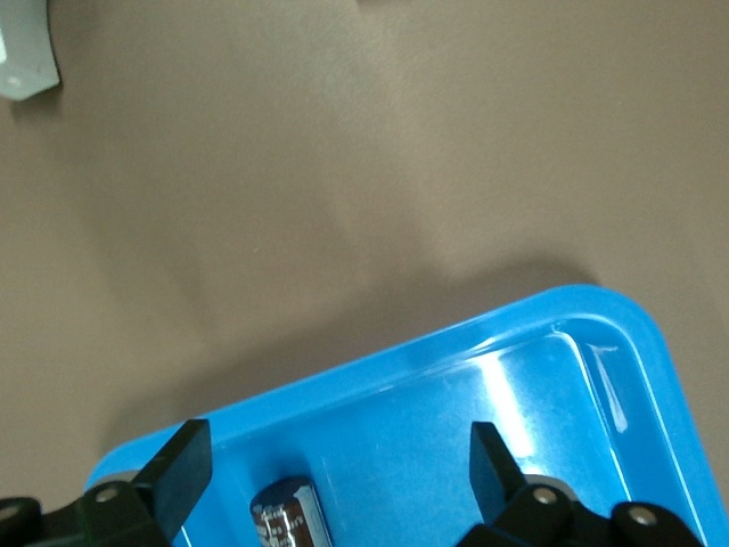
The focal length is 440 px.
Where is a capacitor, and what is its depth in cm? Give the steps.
Position in the image: (291, 516)
Opposite edges: (256, 528), (320, 508)
Size in pixels = √((320 - 256)² + (528 - 508)²) = 67 px
True size ≈ 3.0 cm
Depth = focal length × true size / size in pixels = 440 × 3.0 / 67 = 19.7 cm
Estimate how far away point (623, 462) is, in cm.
20.6
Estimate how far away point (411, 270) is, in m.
0.210
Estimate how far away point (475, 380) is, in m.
0.209
